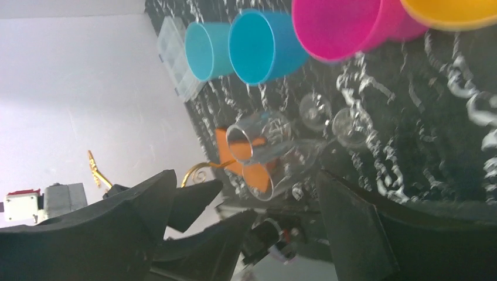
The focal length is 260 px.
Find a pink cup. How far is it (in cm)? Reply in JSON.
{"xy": [342, 27], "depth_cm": 25.5}
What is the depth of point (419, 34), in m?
0.302
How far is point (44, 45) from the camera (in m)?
0.721
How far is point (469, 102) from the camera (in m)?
0.289
